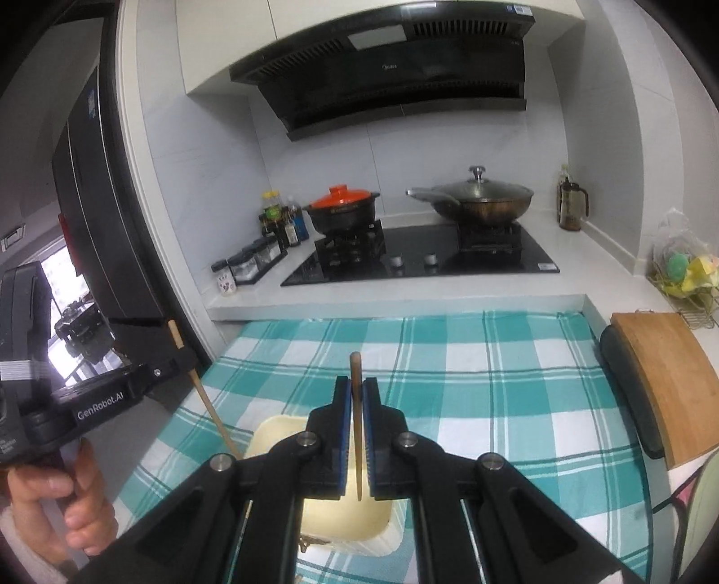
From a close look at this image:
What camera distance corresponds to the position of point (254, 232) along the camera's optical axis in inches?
39.02

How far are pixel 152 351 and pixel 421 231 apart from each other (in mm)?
1226

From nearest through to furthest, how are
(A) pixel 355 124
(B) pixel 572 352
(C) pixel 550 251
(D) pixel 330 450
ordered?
(D) pixel 330 450
(B) pixel 572 352
(C) pixel 550 251
(A) pixel 355 124

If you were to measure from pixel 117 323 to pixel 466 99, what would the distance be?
177.5 centimetres

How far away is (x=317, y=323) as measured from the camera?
65.2 cm

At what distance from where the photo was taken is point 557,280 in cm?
49.3

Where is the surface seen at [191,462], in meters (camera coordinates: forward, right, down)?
(0.364, -0.283, 0.263)

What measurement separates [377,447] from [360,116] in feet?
3.280

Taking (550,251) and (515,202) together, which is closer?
(515,202)

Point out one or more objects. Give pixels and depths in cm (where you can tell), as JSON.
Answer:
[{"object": "range hood", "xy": [391, 77], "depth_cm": 61.6}, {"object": "black hob", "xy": [427, 256], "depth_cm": 65.1}, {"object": "wooden cutting board", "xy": [670, 378]}, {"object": "orange lid", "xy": [342, 197], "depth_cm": 75.0}, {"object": "lidded wok", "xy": [481, 202], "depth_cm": 56.4}]

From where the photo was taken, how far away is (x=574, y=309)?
452mm

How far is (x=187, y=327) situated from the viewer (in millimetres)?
751

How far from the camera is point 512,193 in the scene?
0.569 meters

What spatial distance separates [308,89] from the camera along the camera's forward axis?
26.49 inches

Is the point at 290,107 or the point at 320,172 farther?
the point at 320,172

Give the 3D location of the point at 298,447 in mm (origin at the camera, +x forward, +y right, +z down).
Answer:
(72, -16, 39)

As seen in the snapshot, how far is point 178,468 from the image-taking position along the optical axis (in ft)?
1.152

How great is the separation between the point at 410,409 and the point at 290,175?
1.027 metres
